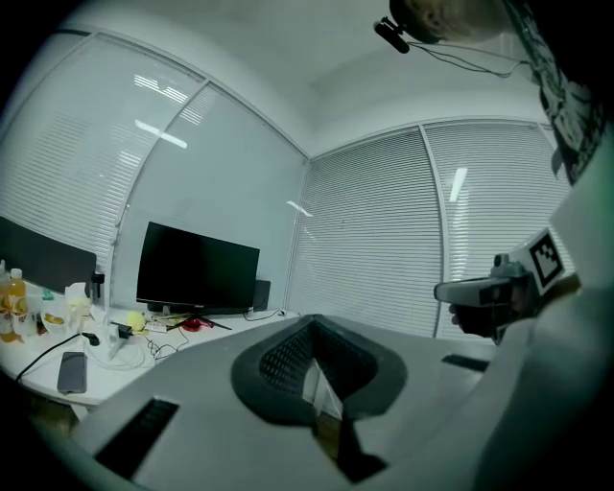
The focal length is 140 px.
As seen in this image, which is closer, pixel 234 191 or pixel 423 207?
pixel 423 207

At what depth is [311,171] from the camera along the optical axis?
1527 millimetres

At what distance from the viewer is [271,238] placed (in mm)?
1209

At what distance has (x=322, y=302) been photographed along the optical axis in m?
1.09

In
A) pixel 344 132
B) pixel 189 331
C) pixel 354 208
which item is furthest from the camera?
pixel 344 132

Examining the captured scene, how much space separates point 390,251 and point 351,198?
53.7 centimetres

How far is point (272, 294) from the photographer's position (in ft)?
3.96

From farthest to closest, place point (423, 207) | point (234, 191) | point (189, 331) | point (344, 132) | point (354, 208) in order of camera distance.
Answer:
point (344, 132) > point (354, 208) > point (234, 191) > point (423, 207) > point (189, 331)

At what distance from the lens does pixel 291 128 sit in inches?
52.64

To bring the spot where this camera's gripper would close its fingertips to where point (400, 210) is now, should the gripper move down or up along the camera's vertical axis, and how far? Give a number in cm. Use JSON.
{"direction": "up", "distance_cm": 28.8}

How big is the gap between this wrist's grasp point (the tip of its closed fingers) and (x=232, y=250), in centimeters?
79.4

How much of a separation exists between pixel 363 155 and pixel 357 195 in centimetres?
42.2

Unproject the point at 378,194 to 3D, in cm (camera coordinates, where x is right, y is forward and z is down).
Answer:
(53.6, 101.6, -38.5)

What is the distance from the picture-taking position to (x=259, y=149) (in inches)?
42.56

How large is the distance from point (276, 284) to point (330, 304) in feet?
1.64

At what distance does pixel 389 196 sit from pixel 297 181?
917mm

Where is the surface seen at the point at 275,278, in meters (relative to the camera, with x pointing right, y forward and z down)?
(-0.288, 1.236, 0.303)

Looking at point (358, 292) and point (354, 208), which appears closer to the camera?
point (358, 292)

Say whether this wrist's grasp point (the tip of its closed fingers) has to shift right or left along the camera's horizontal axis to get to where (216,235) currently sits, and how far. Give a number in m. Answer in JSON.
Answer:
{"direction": "left", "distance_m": 0.613}

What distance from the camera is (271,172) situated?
46.93 inches

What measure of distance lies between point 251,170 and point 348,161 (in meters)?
0.88

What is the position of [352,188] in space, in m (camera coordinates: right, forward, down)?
(0.376, 1.164, -0.478)

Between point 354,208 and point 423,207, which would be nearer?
point 423,207

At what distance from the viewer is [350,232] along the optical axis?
108.8 centimetres

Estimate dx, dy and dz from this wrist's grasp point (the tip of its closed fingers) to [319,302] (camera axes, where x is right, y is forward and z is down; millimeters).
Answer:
(83, 995, 413)

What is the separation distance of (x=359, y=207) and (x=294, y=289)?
35.72 inches

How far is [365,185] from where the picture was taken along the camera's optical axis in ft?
3.60
